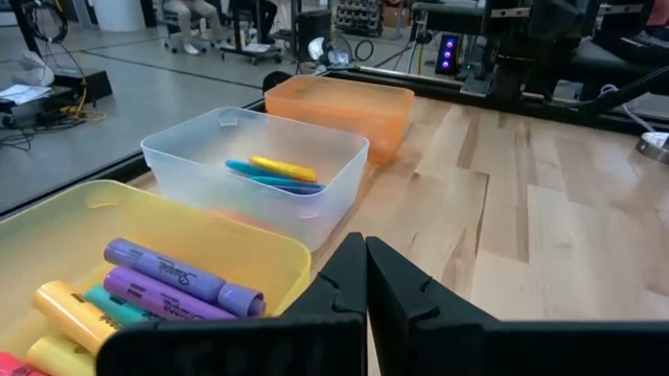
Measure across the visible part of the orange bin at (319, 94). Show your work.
Physical size ≈ 18.1 cm
Opposite edges: (266, 105), (405, 128)
Apparent size = √((405 − 266)² + (128 − 105)²) = 141 px
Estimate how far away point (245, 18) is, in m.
4.470
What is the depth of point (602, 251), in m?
0.310
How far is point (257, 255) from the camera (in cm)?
21.7
